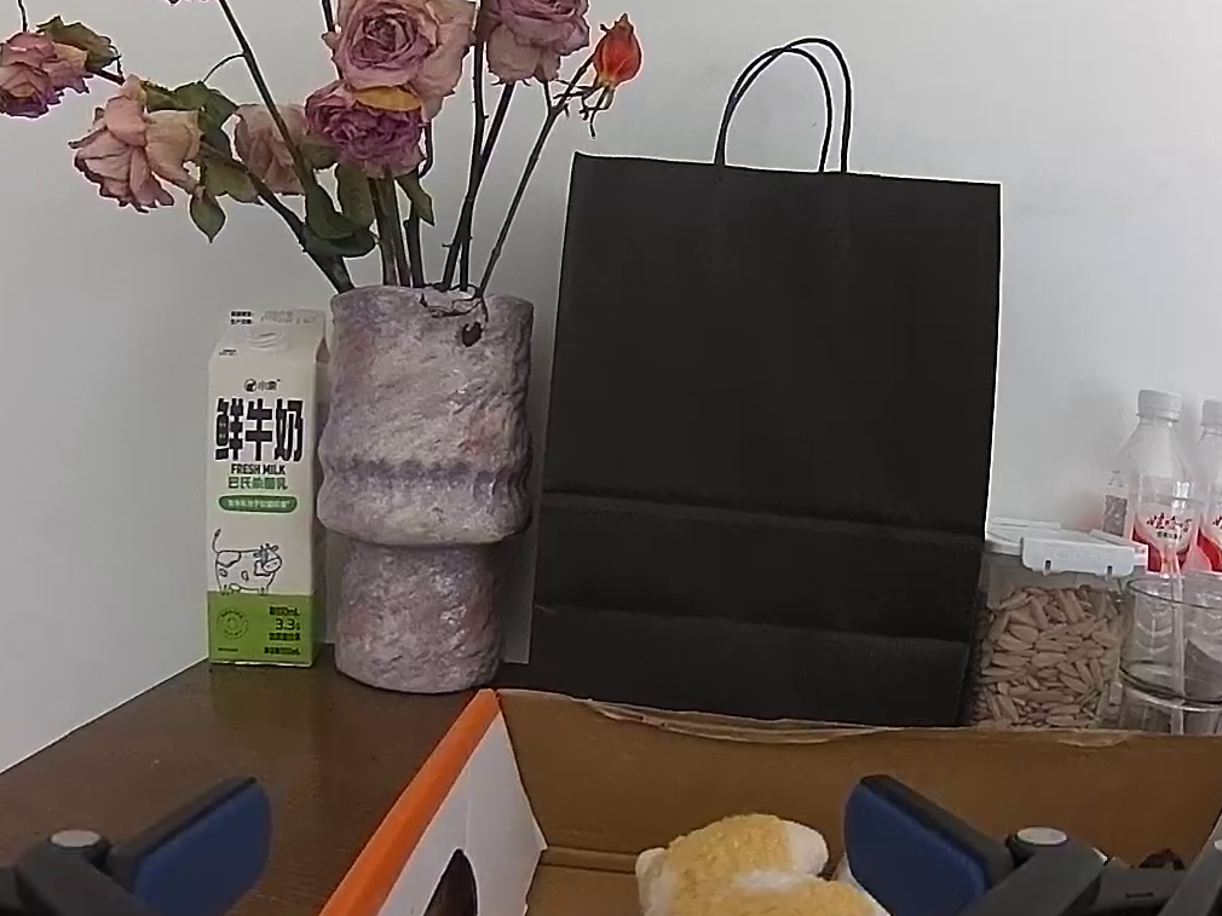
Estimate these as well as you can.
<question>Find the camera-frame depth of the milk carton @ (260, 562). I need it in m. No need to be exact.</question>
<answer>Roughly 0.57 m.</answer>
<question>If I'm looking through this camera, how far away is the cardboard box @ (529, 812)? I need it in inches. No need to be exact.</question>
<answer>13 in or so.</answer>
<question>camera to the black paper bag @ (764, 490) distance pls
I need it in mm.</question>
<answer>Approximately 498 mm.</answer>
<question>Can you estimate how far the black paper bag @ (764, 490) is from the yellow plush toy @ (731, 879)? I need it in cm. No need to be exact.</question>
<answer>It comes to 30 cm.</answer>
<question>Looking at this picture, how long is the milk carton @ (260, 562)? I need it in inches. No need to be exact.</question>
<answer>I'd guess 9 in.</answer>
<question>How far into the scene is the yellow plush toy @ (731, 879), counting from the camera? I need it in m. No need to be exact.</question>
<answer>It's 0.24 m away.</answer>
